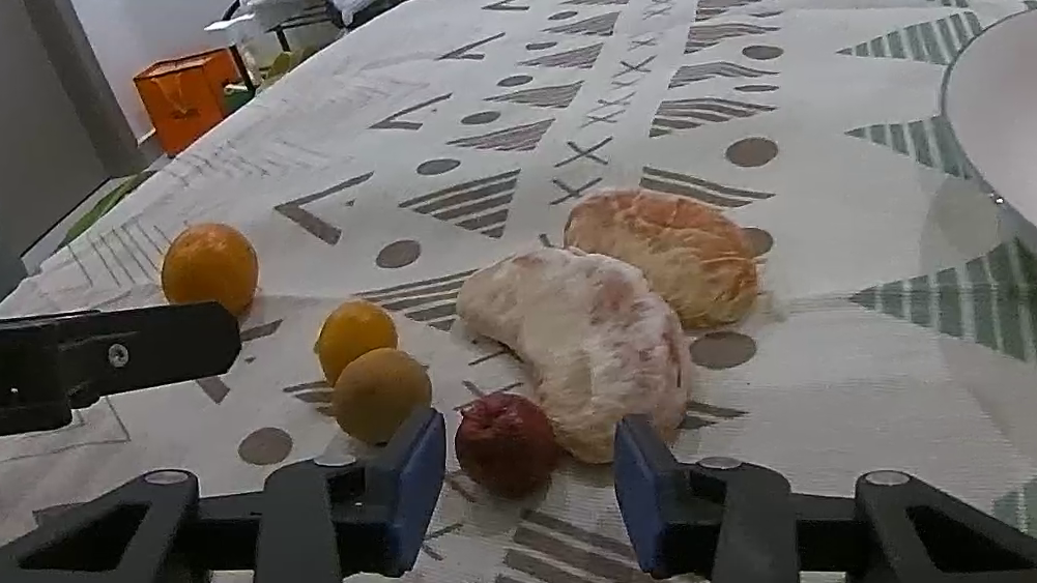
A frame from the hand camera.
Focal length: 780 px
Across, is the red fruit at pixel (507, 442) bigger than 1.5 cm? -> Yes
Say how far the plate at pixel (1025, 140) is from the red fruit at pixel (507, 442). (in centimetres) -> Roughly 19.0 cm in a straight line.
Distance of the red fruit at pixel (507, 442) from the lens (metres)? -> Looks like 0.179 m.
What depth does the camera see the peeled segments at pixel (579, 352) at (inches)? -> 8.0 in or so.
